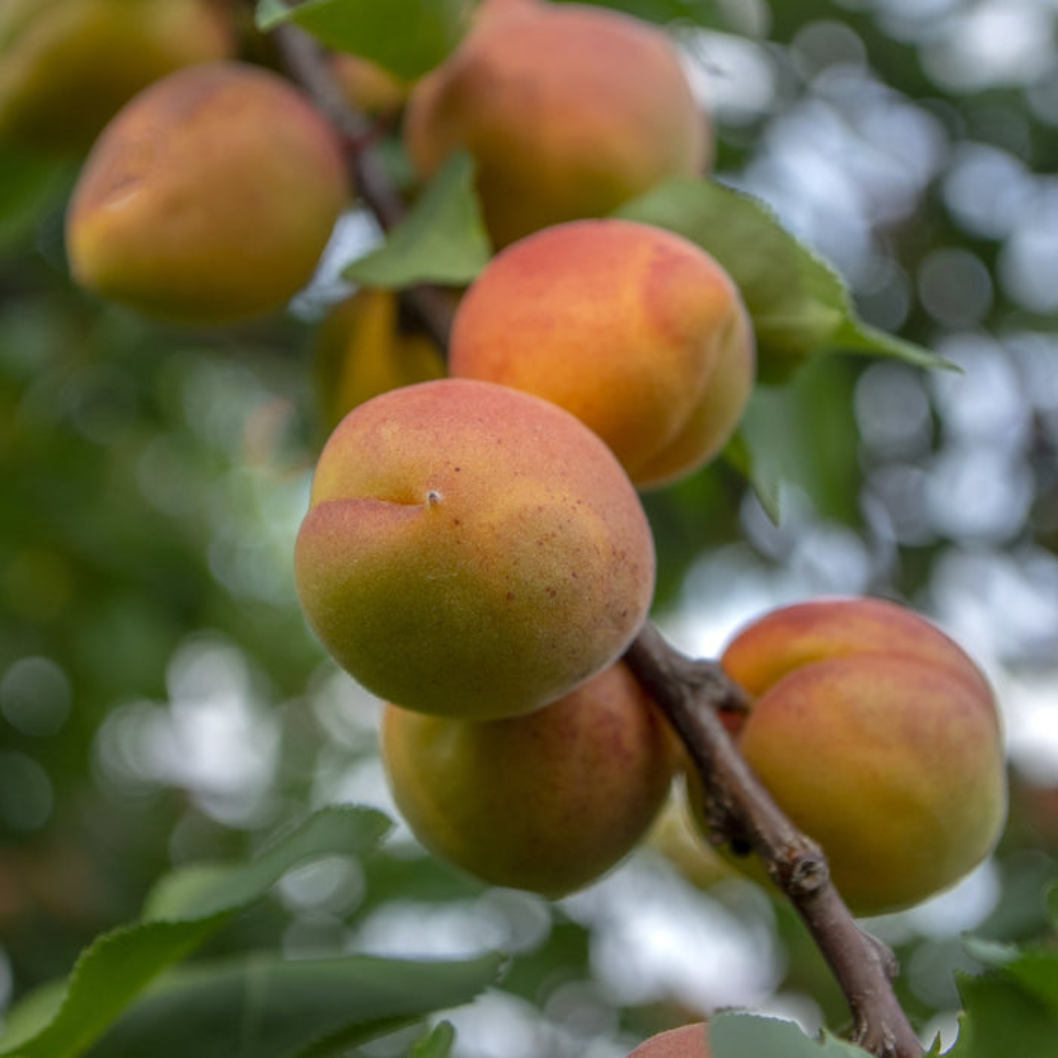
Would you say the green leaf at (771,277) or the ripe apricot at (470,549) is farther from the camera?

The green leaf

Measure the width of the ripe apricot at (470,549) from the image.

47mm

